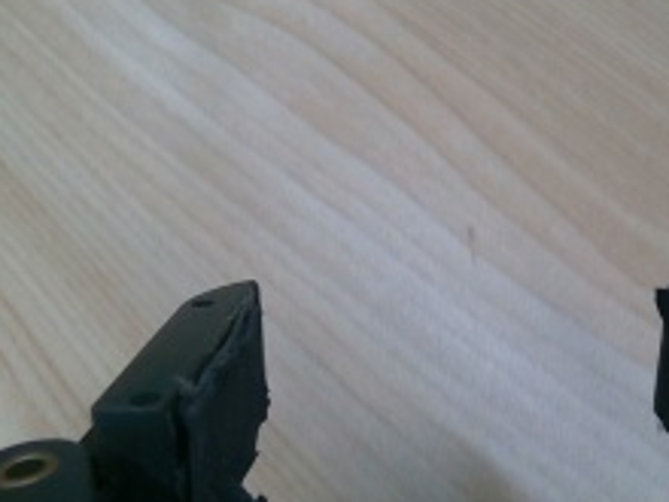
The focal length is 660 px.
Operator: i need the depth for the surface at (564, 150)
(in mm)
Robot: approx. 170 mm
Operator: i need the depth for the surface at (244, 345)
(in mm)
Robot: approx. 85 mm
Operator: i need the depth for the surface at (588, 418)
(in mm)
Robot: approx. 137 mm
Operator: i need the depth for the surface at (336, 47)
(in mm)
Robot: approx. 181 mm
